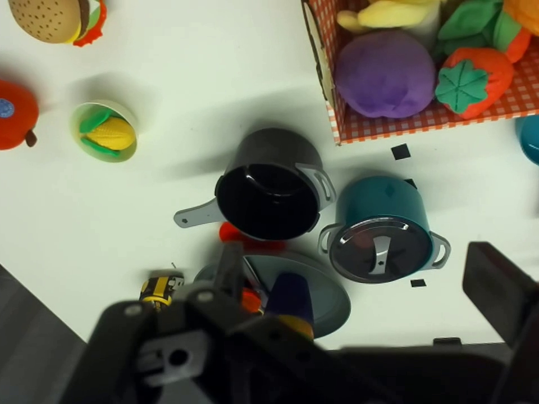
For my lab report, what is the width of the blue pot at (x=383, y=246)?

about 12.7 centimeters

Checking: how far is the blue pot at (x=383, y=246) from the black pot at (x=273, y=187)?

about 15.4 centimeters

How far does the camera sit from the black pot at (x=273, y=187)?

about 52.3 centimeters

